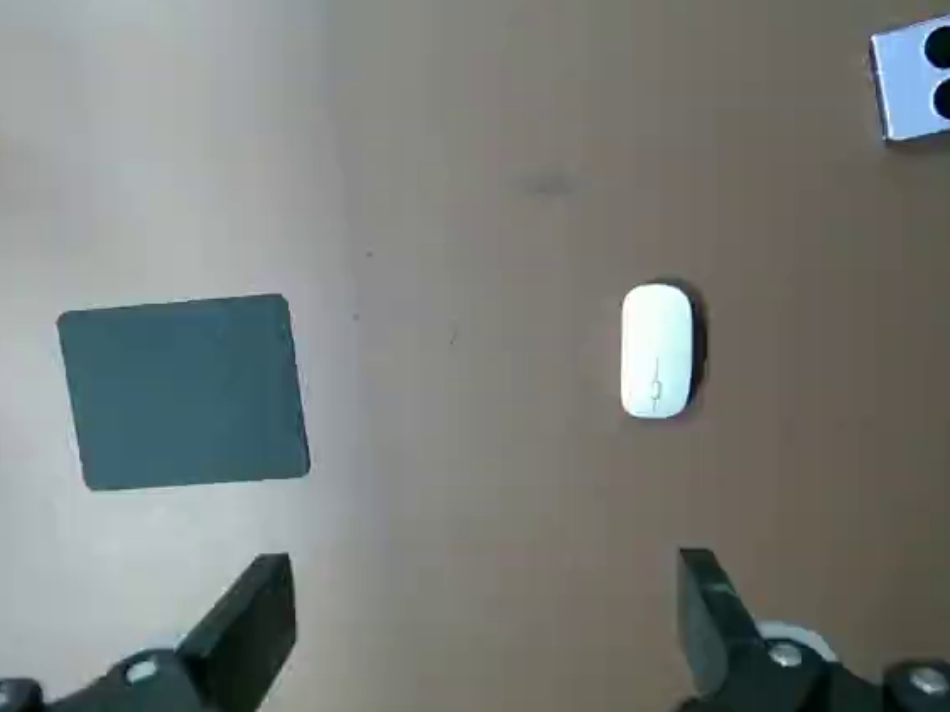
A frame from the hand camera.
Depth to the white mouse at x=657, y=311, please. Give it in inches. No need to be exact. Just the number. 21
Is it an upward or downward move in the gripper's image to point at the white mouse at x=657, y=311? up
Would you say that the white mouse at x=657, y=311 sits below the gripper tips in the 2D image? no
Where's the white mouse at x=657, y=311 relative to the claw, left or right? right
